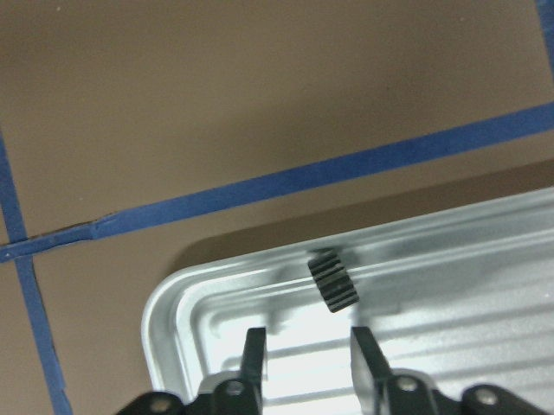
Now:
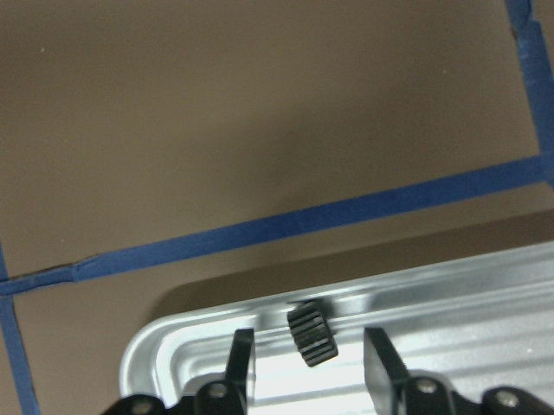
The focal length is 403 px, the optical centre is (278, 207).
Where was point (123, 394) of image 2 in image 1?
[144, 348]
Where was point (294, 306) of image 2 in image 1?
[315, 254]
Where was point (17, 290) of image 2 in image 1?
[37, 250]
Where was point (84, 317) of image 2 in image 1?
[104, 274]
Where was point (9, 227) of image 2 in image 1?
[28, 187]
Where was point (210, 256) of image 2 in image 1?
[229, 210]
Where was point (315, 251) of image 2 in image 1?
[333, 202]
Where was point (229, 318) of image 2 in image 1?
[250, 268]
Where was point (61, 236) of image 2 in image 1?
[79, 194]
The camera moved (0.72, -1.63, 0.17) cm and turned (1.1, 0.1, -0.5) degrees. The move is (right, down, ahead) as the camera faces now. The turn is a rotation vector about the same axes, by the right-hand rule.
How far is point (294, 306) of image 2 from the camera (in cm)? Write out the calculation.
In image 1: (315, 254)
Lens distortion: small
Corrected for the turn = (315, 254) rotated by (-1.1, -0.1, 0.5) degrees = (314, 262)
Disparity in y = 262 - 306 = -44 px
Pixels from centre = 262 - 207 = 55 px
Depth = (focal length × move down - pixels from centre × move ahead) / disparity = (403 × (-1.63) - 55 × 0.17) / (-44) = (-656.89 - 9.35) / (-44) = -666.24 / (-44) = 15.1 cm
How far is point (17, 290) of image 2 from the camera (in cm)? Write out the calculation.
In image 1: (37, 250)
Lens distortion: small
Corrected for the turn = (37, 250) rotated by (-1.1, -0.1, 0.5) degrees = (35, 256)
Disparity in y = 256 - 290 = -34 px
Pixels from centre = 256 - 207 = 49 px
Depth = (focal length × move down - pixels from centre × move ahead) / disparity = (403 × (-1.63) - 49 × 0.17) / (-34) = (-656.89 - 8.33) / (-34) = -665.22 / (-34) = 19.6 cm
